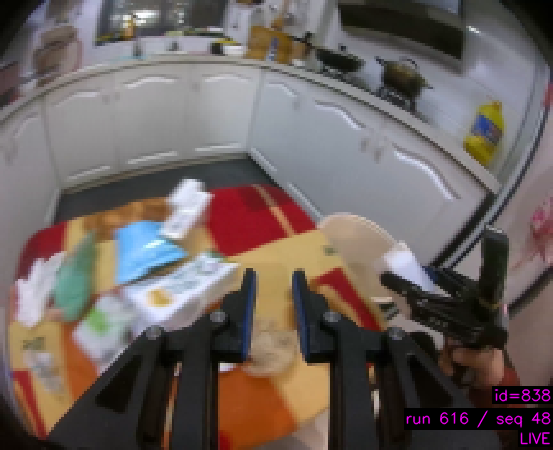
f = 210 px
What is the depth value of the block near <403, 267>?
About 0.215 m from the camera.
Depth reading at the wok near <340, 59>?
It's roughly 0.869 m from the lens.
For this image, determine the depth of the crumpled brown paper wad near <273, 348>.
0.218 m.
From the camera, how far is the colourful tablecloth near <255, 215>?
0.373 m or so.
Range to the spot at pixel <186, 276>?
Somewhere near 0.207 m.
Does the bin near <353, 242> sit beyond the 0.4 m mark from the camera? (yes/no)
yes
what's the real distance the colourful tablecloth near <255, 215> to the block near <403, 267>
Straight line: 0.251 m.
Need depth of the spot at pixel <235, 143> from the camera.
1.427 m from the camera.
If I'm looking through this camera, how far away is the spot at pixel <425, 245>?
Roughly 0.620 m.
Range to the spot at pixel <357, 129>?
It's roughly 0.742 m from the lens.
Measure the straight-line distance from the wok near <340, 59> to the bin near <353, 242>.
approx 1.018 m
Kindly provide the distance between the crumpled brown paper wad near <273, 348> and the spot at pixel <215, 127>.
About 1.347 m apart.
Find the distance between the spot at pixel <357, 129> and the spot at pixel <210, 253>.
It comes to 0.767 m.
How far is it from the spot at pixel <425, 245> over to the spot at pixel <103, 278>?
Estimated: 0.873 m.
